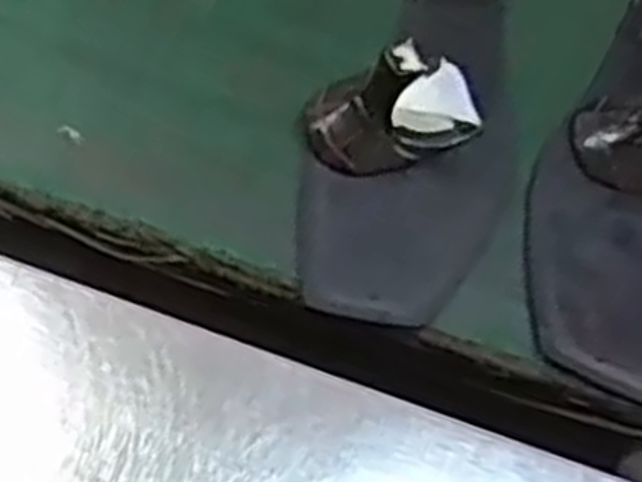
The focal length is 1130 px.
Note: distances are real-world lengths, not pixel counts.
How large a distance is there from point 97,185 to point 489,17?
0.680 ft

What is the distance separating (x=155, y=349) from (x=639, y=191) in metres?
0.232

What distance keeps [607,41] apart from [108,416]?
0.996ft

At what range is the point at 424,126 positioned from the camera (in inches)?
20.58

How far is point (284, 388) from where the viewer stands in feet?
1.453

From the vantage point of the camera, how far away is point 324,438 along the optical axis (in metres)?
0.434

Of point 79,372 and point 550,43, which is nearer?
point 79,372

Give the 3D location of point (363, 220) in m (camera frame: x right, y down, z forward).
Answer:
(0.018, -0.008, 0.505)

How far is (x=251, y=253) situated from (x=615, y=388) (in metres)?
0.161

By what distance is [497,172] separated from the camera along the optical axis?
1.730ft

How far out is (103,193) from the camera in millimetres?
491

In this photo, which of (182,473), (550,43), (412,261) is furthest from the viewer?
(550,43)

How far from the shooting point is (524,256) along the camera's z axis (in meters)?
0.509

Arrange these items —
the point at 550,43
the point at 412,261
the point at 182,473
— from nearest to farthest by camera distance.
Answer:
the point at 182,473, the point at 412,261, the point at 550,43

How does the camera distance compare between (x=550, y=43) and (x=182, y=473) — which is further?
(x=550, y=43)

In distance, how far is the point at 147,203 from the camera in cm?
49.2

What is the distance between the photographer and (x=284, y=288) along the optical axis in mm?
483

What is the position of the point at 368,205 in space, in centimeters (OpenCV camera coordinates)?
(2.0, -1.5, 51.0)

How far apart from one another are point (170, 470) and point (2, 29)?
23.0 centimetres

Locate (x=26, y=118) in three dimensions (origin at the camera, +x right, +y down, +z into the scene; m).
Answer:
(-0.131, -0.055, 0.500)

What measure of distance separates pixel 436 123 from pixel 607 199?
0.083 meters

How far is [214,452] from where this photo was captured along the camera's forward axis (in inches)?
16.67
